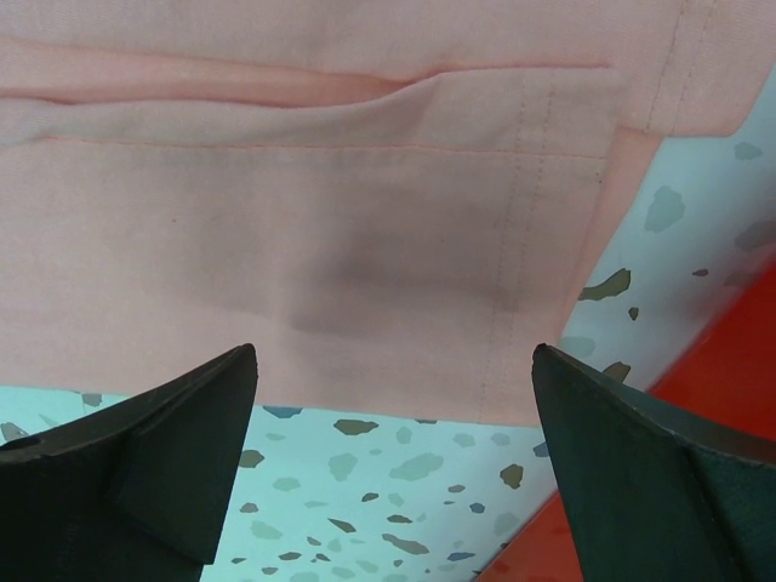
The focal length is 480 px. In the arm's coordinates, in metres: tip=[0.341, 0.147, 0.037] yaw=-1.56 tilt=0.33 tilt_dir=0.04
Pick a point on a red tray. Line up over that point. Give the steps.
Red tray: pixel (715, 400)
Where the gripper would land: (394, 307)
Error right in the picture ≈ 0.109 m
Error up in the picture ≈ -0.019 m
Picture right, in the arm's axes = (cos(yaw), sin(yaw)) = (cos(-1.56), sin(-1.56)) = (0.011, -1.000)
Picture up, in the arm's axes = (-sin(yaw), cos(yaw)) = (1.000, 0.011)
Move = error right × picture right + error up × picture up = 0.109 × (0.011, -1.000) + (-0.019) × (1.000, 0.011) = (-0.018, -0.109) m
Target = tip + move = (0.341, 0.147) + (-0.018, -0.109) = (0.323, 0.038) m
Length of the move = √((-0.018)² + (-0.109)²) = 0.110 m
Already lined up (within 0.02 m)? 0.110 ≥ 0.02, so no
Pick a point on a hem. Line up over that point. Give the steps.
Hem: pixel (327, 131)
Where the gripper would land: (394, 307)
Error right in the picture ≈ -0.019 m
Error up in the picture ≈ 0.062 m
Picture right, in the arm's axes = (cos(yaw), sin(yaw)) = (cos(-1.56), sin(-1.56)) = (0.011, -1.000)
Picture up, in the arm's axes = (-sin(yaw), cos(yaw)) = (1.000, 0.011)
Move = error right × picture right + error up × picture up = -0.019 × (0.011, -1.000) + 0.062 × (1.000, 0.011) = (0.062, 0.020) m
Target = tip + move = (0.341, 0.147) + (0.062, 0.020) = (0.403, 0.167) m
Length of the move = √(0.062² + 0.020²) = 0.065 m
Already lined up (within 0.02 m)? 0.065 ≥ 0.02, so no
